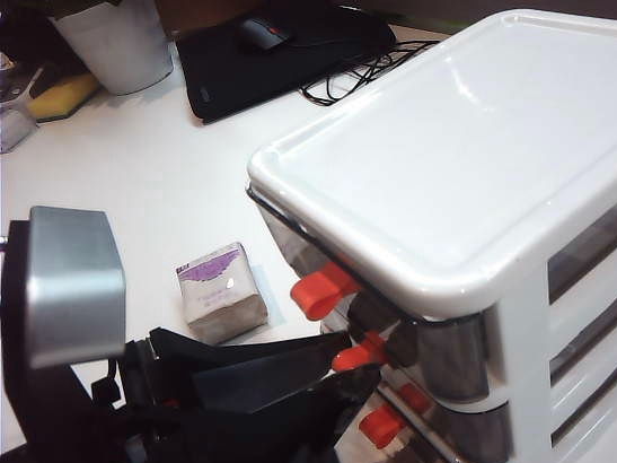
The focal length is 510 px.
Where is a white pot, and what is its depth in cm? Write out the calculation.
Position in the image: (119, 40)
Edge pixels: (82, 58), (162, 33)
Size in pixels = √((162 − 82)² + (58 − 33)²) = 84 px
Physical size ≈ 12.7 cm
Distance = focal length × physical size / size in pixels = 510 × 12.7 / 84 = 77.1 cm
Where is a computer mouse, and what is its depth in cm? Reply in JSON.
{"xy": [259, 33], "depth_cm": 74.1}
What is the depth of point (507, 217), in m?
0.150
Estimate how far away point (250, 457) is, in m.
0.177
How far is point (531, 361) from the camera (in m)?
0.171
